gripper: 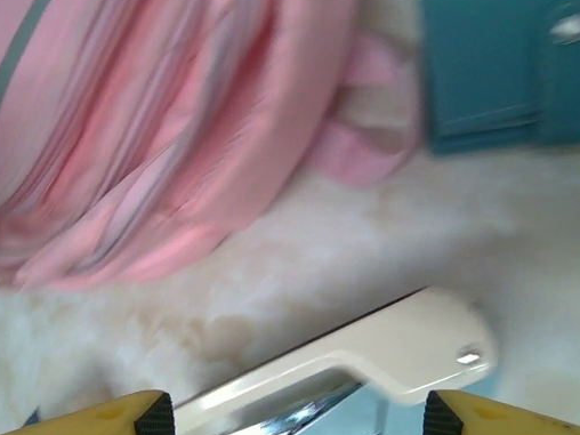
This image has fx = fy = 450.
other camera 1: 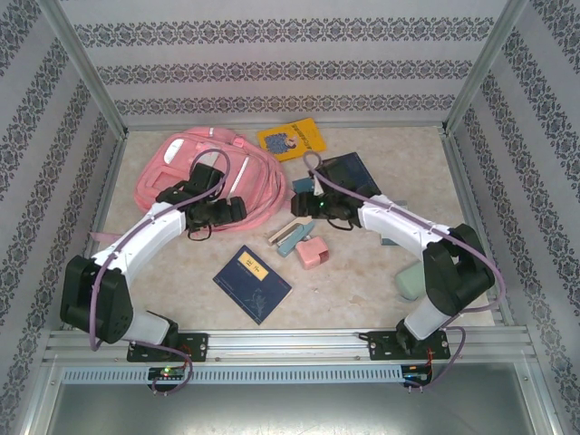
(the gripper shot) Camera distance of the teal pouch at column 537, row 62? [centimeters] The teal pouch at column 537, row 62 sits about 17.0 centimeters away.
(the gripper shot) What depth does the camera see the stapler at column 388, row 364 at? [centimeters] Around 15.4 centimeters.
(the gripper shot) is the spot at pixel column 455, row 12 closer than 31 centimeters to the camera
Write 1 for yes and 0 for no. 1
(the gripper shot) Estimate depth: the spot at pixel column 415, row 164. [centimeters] Its depth is about 20.1 centimeters.
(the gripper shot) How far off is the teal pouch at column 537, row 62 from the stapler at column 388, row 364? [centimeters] Roughly 12.6 centimeters.
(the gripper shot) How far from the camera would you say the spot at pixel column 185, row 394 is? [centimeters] Around 23.5 centimeters.
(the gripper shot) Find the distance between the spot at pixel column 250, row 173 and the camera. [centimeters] The camera is 18.8 centimeters from the spot at pixel column 250, row 173.
